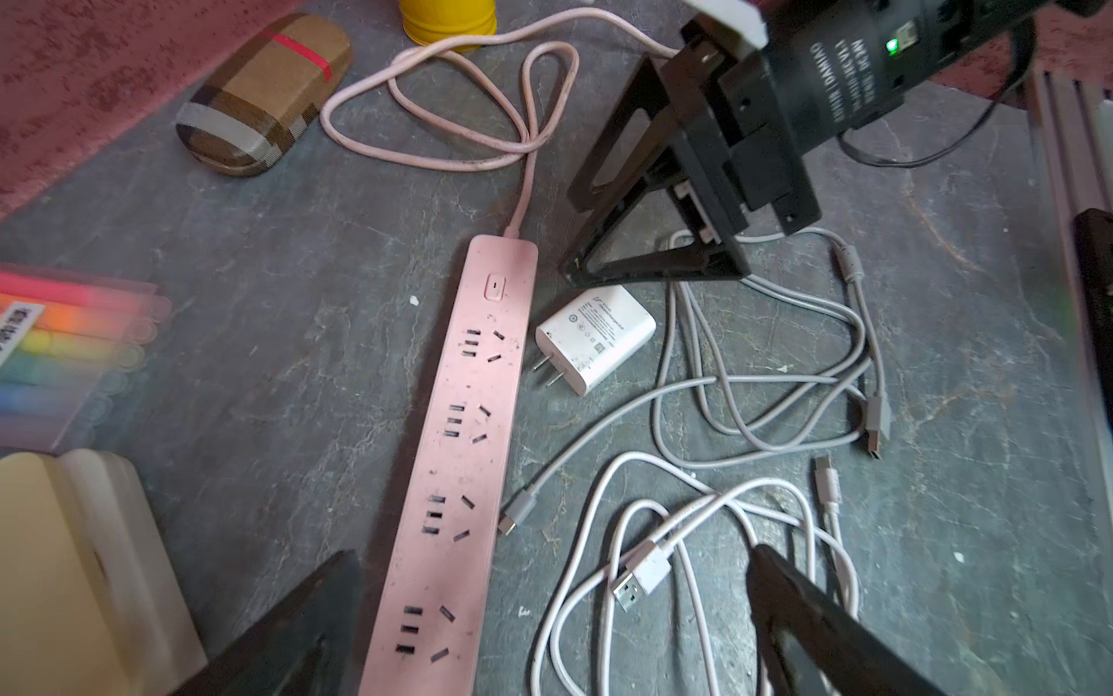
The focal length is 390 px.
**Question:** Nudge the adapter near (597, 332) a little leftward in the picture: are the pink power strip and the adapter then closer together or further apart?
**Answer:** Closer together

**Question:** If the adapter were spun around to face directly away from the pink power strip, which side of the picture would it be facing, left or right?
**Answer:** Right

